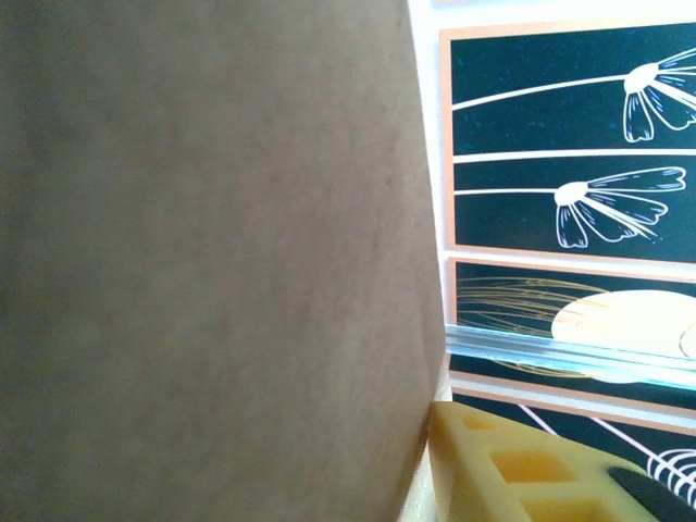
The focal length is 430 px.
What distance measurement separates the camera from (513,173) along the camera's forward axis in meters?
0.500

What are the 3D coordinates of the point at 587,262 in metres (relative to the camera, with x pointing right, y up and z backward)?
(0.334, 0.001, -0.590)

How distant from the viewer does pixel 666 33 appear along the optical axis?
1.132 ft

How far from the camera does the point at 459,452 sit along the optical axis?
0.235 ft

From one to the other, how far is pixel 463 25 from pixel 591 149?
191mm

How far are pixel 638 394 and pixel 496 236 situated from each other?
0.416 meters

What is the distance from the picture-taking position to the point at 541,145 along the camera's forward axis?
1.506 feet

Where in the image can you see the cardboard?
(208, 262)

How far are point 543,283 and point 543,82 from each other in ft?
1.118

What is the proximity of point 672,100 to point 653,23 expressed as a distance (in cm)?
8.0

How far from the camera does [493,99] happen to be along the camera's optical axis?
0.431m

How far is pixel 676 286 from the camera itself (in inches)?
22.90

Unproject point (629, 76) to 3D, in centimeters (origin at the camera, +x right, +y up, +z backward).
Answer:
(25.2, 16.6, -37.9)

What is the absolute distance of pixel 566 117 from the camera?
426 mm

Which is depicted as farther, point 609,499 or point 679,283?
point 679,283

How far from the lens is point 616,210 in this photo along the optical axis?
0.504 metres

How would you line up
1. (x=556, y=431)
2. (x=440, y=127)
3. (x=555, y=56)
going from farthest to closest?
(x=556, y=431)
(x=440, y=127)
(x=555, y=56)

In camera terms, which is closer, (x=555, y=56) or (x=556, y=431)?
(x=555, y=56)
